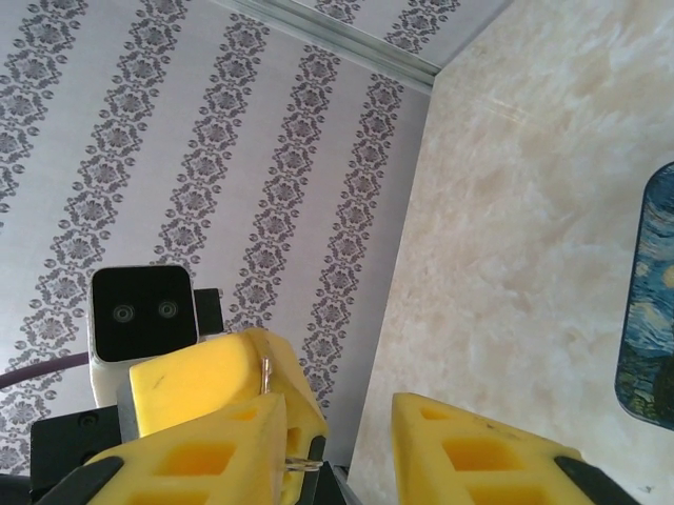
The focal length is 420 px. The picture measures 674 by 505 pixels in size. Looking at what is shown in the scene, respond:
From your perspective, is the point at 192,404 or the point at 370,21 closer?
the point at 192,404

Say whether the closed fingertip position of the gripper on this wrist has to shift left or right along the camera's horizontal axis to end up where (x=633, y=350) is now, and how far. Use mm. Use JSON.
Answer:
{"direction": "right", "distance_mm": 145}

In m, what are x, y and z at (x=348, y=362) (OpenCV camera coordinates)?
(0.019, 0.181, 0.712)

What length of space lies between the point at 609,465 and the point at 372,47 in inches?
28.42

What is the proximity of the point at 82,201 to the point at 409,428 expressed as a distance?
2.223 ft

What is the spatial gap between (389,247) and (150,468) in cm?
70.2

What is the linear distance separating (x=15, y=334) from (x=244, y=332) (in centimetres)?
63.9

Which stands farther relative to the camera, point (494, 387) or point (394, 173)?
point (394, 173)

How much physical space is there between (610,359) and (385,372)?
14.02 inches

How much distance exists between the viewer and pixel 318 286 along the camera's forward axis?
2.334 ft

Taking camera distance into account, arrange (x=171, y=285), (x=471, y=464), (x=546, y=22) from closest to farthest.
(x=471, y=464) < (x=171, y=285) < (x=546, y=22)

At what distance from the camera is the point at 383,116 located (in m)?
0.776

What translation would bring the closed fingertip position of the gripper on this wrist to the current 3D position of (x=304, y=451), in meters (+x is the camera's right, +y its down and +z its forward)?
(-0.010, 0.021, 0.027)

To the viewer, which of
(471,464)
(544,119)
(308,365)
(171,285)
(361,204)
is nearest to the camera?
(471,464)

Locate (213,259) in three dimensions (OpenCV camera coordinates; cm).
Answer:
(-19.9, 0.4, 66.5)

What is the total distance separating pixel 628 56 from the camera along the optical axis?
34.7cm

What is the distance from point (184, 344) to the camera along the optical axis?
0.608 feet

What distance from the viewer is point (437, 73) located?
30.41 inches

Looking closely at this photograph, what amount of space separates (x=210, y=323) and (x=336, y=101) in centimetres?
63.8

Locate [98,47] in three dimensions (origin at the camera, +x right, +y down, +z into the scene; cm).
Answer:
(-37.1, -32.5, 63.7)

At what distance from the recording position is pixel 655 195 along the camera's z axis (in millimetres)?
211

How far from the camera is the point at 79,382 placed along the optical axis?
59.4 cm

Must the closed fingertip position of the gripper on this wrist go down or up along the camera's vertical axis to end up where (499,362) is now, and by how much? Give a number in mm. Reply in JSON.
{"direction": "down", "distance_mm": 65}

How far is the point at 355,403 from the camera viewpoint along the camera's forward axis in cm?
70.7

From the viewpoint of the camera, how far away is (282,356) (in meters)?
0.116

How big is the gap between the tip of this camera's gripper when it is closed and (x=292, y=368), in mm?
29
